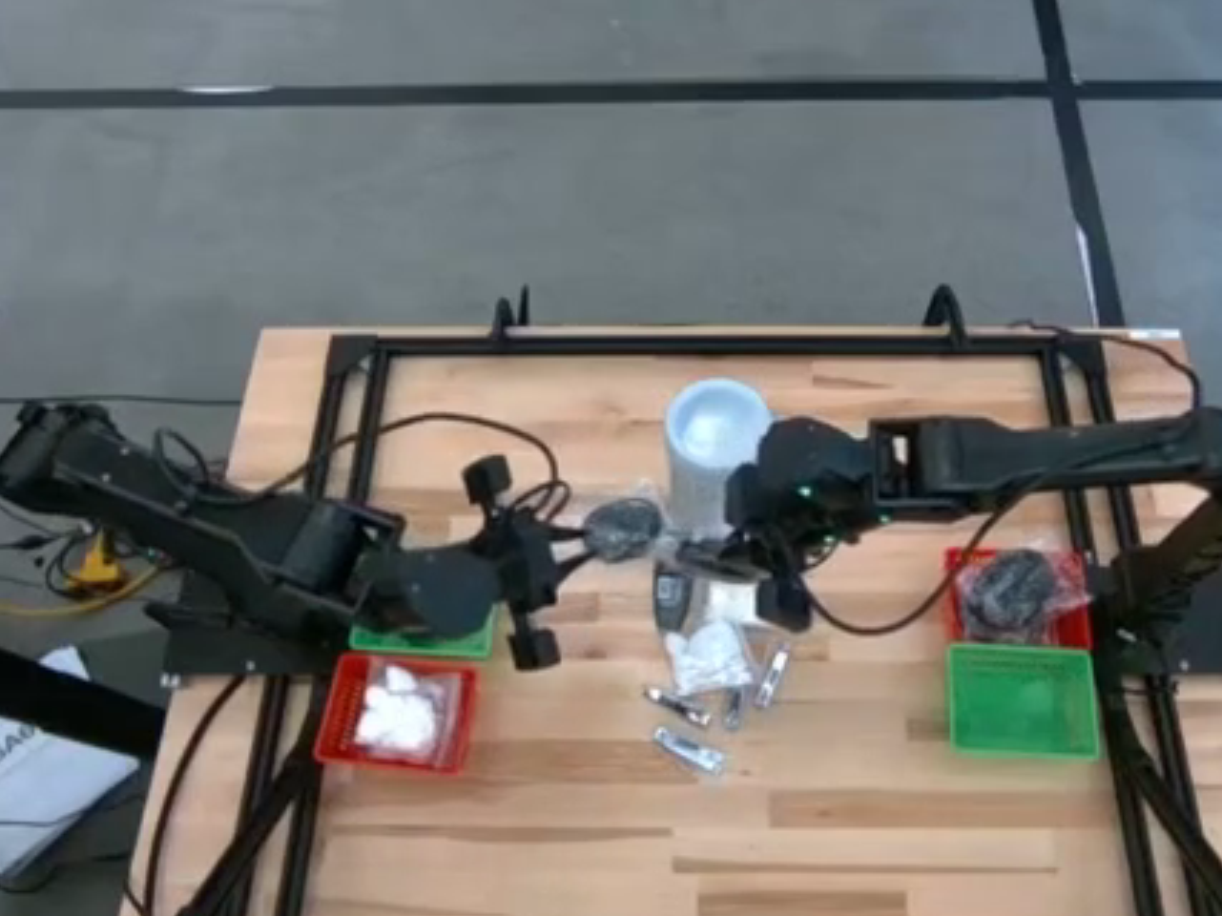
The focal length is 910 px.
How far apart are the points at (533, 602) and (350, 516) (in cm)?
16.3
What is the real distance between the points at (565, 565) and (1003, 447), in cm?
37.3
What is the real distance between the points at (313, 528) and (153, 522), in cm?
23.4
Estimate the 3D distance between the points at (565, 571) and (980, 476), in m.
0.352
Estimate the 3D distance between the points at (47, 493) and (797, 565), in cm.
58.9
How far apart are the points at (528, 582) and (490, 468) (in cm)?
11.3
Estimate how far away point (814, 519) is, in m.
0.755
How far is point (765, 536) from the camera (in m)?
0.747
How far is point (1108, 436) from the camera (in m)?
0.664
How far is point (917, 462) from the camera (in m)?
0.696
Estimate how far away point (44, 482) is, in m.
0.671
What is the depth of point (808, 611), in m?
0.777
